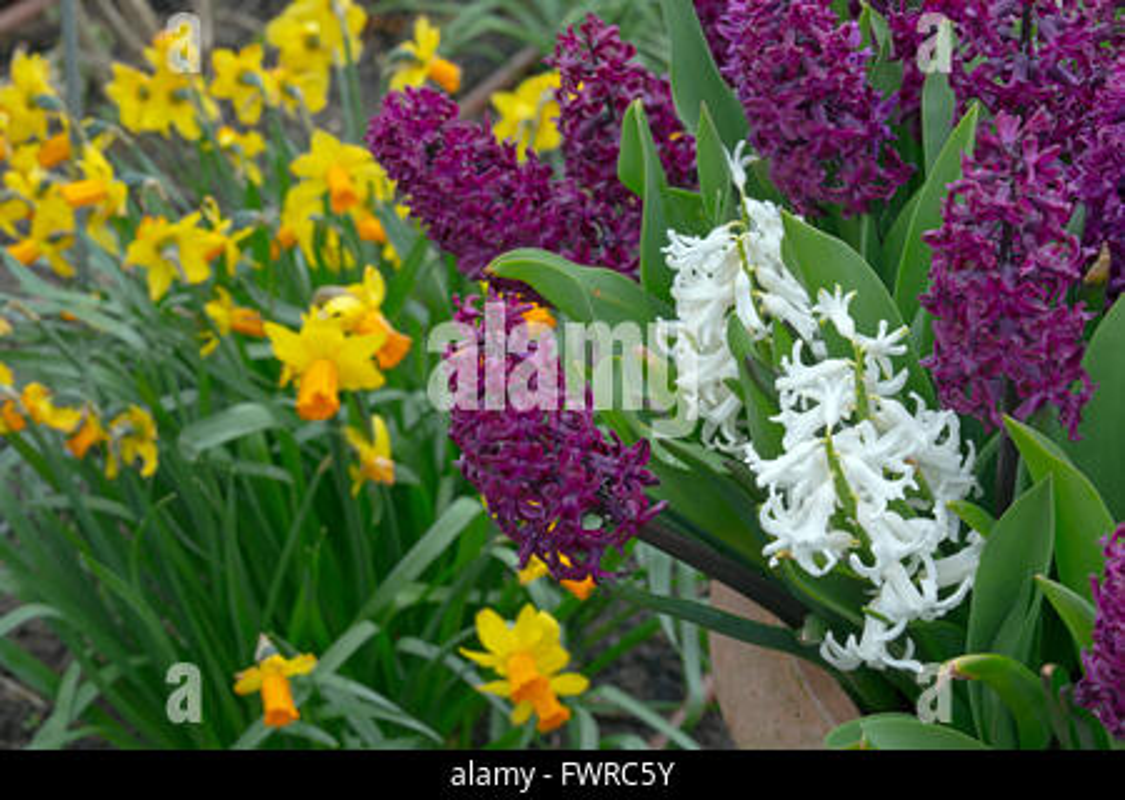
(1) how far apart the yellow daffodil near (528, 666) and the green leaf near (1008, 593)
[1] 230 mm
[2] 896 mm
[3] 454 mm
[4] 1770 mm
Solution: 3
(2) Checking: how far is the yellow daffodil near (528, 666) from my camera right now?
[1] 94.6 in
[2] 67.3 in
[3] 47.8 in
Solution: 3
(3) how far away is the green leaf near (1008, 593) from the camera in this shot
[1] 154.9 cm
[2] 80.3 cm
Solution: 2
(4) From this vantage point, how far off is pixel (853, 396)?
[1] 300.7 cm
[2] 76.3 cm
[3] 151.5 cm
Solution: 2
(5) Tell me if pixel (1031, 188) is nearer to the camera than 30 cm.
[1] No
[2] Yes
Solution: 1
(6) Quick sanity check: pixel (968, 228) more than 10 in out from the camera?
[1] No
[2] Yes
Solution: 2
